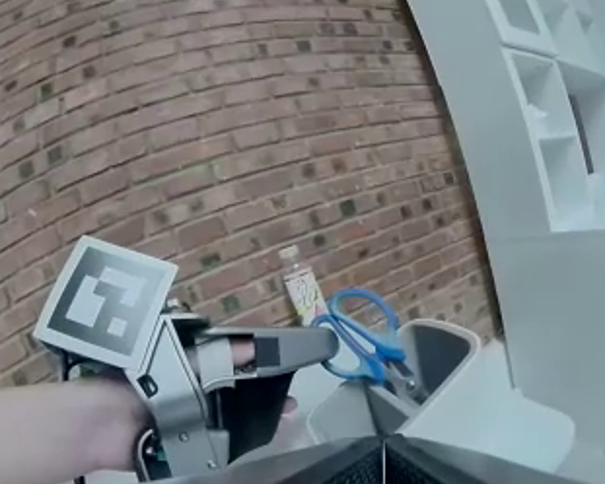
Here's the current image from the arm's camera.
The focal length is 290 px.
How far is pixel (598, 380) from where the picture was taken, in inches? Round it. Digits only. 19
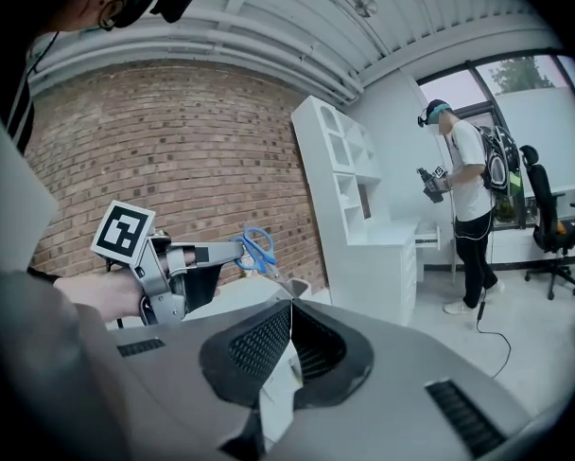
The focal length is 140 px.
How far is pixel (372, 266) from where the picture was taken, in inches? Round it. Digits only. 31
